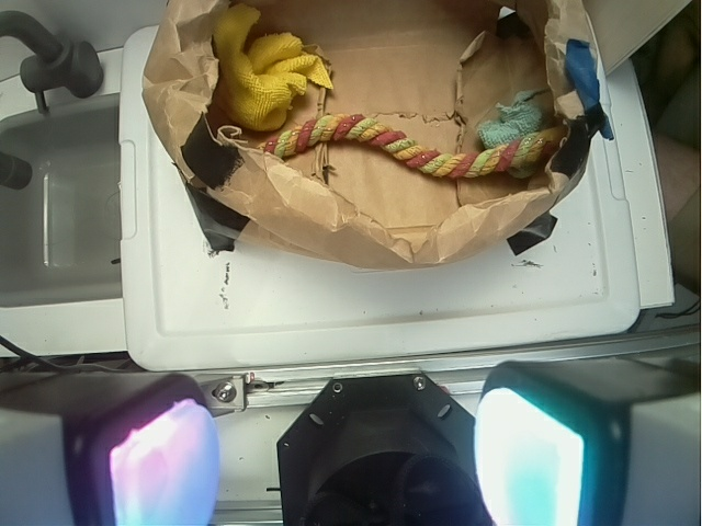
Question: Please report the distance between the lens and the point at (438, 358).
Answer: around 27.4 cm

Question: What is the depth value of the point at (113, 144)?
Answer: around 31.4 cm

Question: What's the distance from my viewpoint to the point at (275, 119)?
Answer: around 27.3 cm

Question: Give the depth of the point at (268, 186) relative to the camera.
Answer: around 16.6 cm

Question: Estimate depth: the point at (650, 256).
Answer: around 27.3 cm

